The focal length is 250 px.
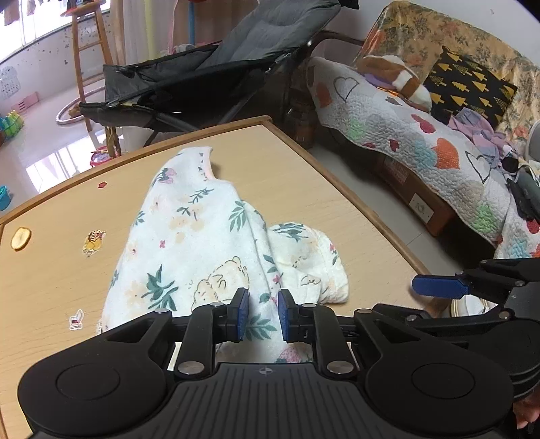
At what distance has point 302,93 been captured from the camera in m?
1.03

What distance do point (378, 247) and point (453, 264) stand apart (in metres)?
0.84

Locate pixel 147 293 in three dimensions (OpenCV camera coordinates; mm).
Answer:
(-91, 45, 174)

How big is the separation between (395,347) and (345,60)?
70.83 inches

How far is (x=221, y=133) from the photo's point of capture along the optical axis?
371 millimetres

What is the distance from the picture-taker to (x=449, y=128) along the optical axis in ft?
2.28

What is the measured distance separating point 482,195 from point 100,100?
2556mm

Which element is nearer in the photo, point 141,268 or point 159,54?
point 141,268

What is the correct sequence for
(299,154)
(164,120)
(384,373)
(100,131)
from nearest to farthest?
1. (384,373)
2. (299,154)
3. (164,120)
4. (100,131)

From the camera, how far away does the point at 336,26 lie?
1263 mm

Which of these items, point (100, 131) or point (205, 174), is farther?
point (100, 131)

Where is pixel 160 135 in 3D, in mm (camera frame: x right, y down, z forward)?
(-517, -482, 1088)

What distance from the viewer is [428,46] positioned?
0.79 metres

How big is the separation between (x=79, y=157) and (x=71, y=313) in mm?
1416

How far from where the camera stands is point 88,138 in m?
1.26

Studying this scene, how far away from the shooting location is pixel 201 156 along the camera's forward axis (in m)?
0.27

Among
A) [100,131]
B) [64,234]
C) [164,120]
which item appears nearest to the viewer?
[64,234]

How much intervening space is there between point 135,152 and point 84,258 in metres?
0.18

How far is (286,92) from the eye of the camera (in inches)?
43.17

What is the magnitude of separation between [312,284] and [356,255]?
76mm

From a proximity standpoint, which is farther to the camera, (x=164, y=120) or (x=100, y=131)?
(x=100, y=131)

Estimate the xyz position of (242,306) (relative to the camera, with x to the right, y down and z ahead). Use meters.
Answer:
(-0.012, 0.034, 0.119)

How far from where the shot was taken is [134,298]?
0.558ft
